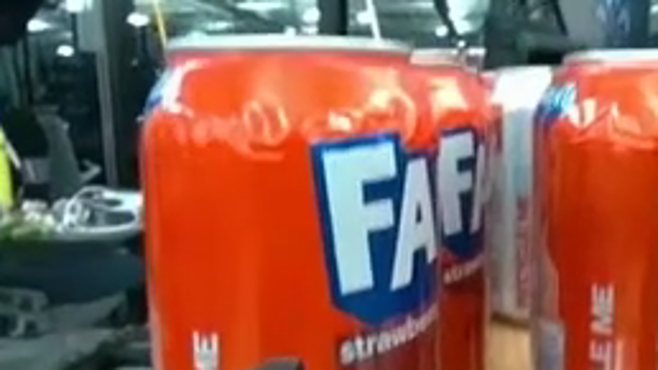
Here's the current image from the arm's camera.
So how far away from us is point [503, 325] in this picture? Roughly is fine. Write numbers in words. Thirty-nine centimetres.
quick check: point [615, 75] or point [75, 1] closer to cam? Point [615, 75].
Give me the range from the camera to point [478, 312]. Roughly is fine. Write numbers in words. Twenty-six centimetres.
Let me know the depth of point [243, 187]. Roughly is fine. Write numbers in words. Seventeen centimetres.
